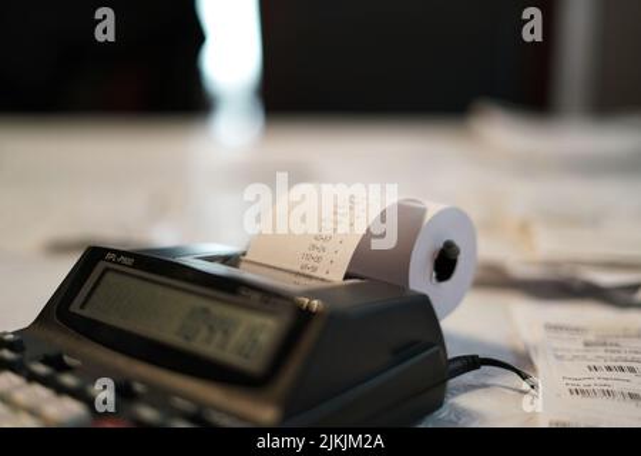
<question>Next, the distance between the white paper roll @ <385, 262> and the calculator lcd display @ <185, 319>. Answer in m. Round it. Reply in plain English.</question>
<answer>Just about 0.11 m.</answer>
